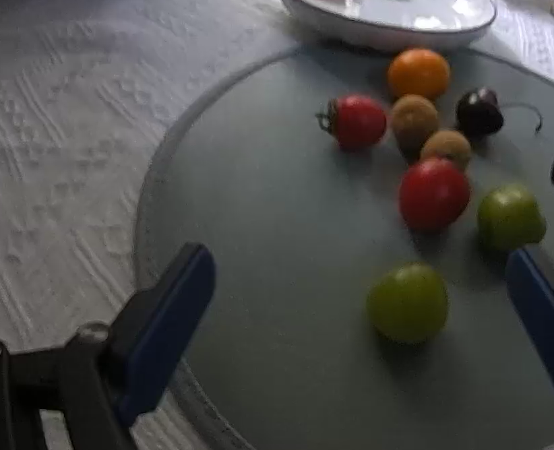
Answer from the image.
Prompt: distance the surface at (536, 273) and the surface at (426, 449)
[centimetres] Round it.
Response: About 8 centimetres, straight-line.

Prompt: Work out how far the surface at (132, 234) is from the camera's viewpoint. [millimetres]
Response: Looks like 172 millimetres.

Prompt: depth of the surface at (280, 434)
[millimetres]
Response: It's roughly 128 millimetres from the lens.

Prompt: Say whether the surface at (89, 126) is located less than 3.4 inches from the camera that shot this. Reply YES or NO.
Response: NO

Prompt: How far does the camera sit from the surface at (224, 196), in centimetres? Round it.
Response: Estimated at 18 centimetres.

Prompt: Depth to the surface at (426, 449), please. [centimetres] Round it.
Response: Somewhere near 12 centimetres.

